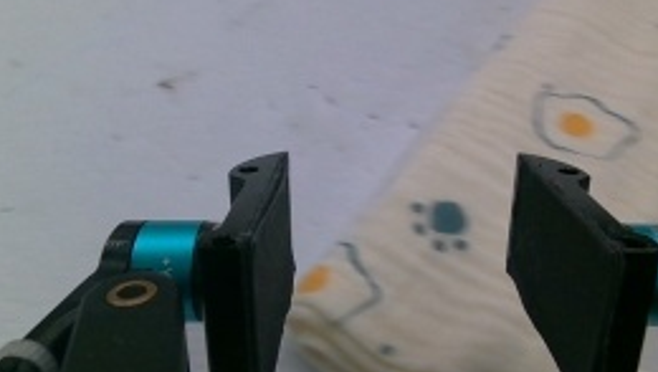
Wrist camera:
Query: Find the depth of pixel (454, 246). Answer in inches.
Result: ~5.5 inches
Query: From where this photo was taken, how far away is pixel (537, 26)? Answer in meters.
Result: ~0.200 meters
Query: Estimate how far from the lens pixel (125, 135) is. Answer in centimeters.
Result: ~18.6 centimeters
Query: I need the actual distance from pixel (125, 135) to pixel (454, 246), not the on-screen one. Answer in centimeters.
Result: ~11.4 centimeters
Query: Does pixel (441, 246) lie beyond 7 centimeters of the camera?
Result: Yes
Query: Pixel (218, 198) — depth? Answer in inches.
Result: ~6.7 inches
